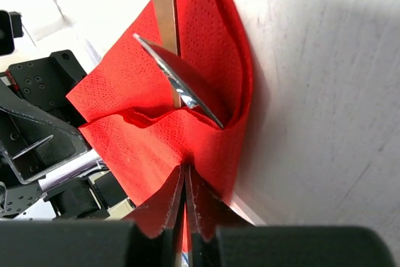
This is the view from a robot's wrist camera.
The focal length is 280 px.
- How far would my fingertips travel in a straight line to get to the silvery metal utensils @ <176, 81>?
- ~70 millimeters
